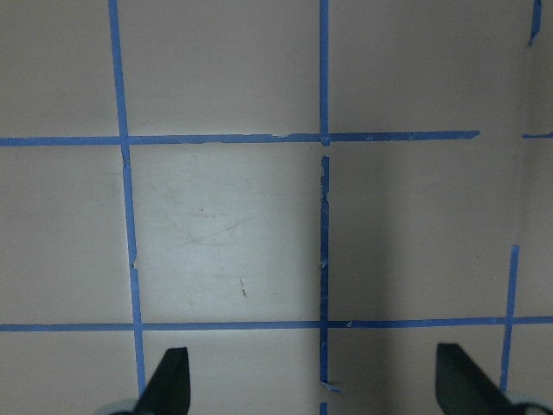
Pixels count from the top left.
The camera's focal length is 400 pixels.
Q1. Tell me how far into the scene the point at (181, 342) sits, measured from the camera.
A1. Looking through the camera, the point at (181, 342) is about 530 mm away.

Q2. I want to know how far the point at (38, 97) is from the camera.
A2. The camera is separated from the point at (38, 97) by 479 mm.

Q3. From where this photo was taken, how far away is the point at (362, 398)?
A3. The range from the camera to the point at (362, 398) is 542 mm.

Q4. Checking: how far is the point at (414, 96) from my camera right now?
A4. In camera coordinates, the point at (414, 96) has a depth of 477 mm.

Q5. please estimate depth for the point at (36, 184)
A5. Measured from the camera, the point at (36, 184) is 496 mm away.

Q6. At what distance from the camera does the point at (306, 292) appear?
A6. In this image, the depth of the point at (306, 292) is roughly 518 mm.

